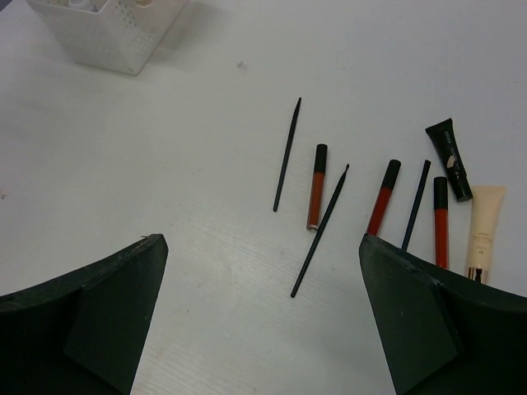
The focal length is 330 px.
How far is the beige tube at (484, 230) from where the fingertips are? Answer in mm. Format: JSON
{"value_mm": 273}
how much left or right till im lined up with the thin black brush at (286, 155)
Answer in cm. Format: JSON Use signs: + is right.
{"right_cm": 3.0}
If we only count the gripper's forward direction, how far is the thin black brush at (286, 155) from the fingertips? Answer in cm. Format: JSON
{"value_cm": 20.7}
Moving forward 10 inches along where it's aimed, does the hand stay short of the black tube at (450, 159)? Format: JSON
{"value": false}
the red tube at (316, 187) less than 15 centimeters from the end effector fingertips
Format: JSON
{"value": false}
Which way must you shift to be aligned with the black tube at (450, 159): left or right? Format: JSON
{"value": "right"}
